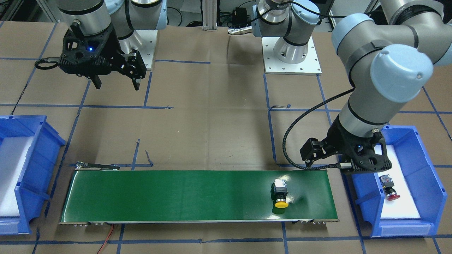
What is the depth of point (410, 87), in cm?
33.5
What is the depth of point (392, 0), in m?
0.48
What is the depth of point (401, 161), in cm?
85.5
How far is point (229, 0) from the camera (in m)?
2.40
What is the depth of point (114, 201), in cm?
71.5
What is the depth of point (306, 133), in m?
0.94
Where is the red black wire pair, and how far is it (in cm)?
(113, 226), 73.5 cm
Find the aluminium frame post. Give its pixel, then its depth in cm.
(209, 7), 108.7 cm
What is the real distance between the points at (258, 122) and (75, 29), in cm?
66.7
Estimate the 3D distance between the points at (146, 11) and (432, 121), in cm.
119.5
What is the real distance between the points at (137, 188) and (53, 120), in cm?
46.1
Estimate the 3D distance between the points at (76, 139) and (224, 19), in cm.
178.4
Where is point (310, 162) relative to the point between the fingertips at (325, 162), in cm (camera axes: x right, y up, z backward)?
-4.8, 0.7, 3.6
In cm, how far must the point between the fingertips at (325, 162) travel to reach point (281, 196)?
18.4
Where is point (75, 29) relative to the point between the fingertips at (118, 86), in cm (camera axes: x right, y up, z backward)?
0.1, 7.0, 17.3
